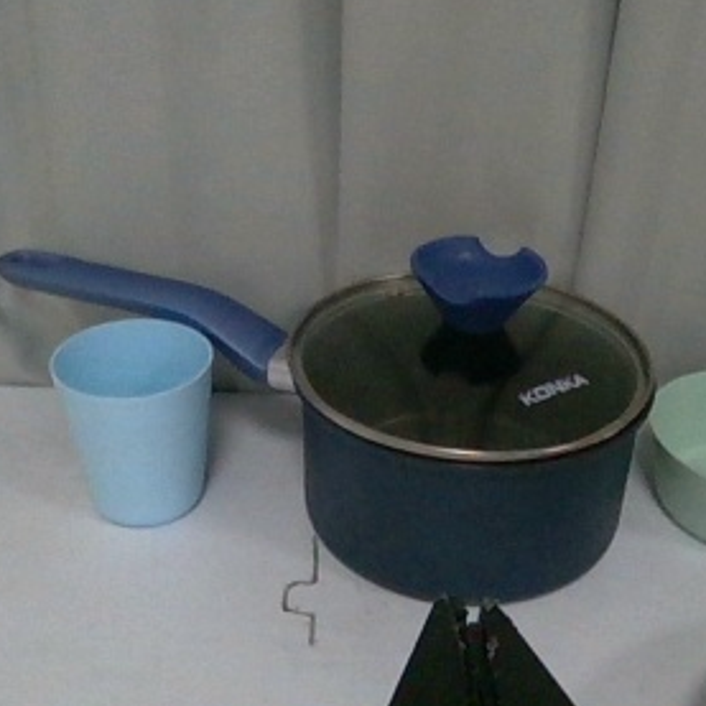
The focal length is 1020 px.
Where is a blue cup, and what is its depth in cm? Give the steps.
Location: (136, 375)
Edge pixels: (132, 319), (132, 523)
Size in the image = 523 - 319 = 204 px
True size ≈ 10.2 cm
Distance from the camera = focal length · true size / size in the image = 1020 · 10.2 / 204 = 51.0 cm
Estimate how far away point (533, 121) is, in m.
0.495
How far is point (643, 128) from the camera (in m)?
0.489
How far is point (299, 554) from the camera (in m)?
0.497
